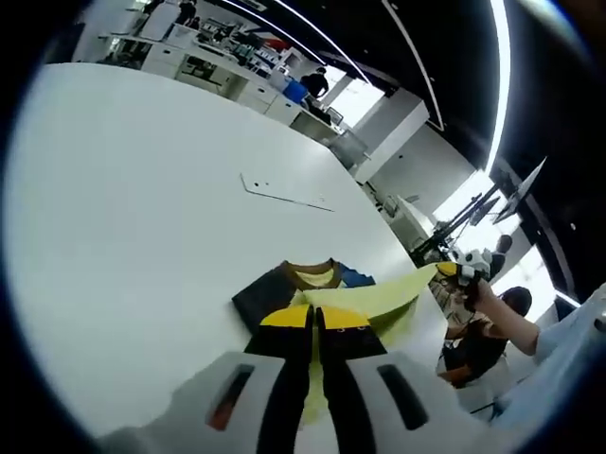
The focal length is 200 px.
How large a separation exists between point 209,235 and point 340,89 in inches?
255.62

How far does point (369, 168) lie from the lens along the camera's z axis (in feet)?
13.62

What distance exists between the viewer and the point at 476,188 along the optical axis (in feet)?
11.31

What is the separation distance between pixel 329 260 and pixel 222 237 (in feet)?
0.69

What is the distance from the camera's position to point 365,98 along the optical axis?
15.367 feet

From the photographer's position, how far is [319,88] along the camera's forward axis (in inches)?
137.94

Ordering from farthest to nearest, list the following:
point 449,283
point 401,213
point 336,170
1. point 401,213
2. point 336,170
3. point 449,283

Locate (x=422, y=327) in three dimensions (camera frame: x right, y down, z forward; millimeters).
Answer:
(323, 307, 459)

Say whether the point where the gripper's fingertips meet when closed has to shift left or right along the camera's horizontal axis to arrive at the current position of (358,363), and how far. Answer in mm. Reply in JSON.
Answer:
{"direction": "right", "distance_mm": 19}

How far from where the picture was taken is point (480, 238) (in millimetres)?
3027

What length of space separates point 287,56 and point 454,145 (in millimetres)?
4582

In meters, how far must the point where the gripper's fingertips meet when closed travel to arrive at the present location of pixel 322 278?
0.21

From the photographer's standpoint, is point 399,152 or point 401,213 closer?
point 401,213

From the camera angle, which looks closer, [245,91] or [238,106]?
[238,106]

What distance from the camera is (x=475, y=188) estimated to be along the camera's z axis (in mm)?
3459

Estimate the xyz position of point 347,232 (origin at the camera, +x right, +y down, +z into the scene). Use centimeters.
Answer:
(9.7, 2.6, 54.0)

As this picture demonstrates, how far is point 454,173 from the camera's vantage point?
3.78 m

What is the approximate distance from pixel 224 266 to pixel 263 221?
124 millimetres

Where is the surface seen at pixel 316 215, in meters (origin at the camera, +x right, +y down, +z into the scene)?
(0.011, -0.018, 0.487)

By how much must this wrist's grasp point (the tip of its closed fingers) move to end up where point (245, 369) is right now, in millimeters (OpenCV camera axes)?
(-21, 2, -70)

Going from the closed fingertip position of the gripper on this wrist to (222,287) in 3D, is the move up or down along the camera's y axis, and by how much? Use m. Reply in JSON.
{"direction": "down", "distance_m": 0.025}

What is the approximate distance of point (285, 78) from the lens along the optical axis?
200.1cm

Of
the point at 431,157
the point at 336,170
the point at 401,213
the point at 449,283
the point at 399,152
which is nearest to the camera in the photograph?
the point at 449,283

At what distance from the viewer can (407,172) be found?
14.664 feet

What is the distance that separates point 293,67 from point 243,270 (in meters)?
5.16

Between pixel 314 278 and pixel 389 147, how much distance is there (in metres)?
4.26

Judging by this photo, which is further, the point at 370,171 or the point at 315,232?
the point at 370,171
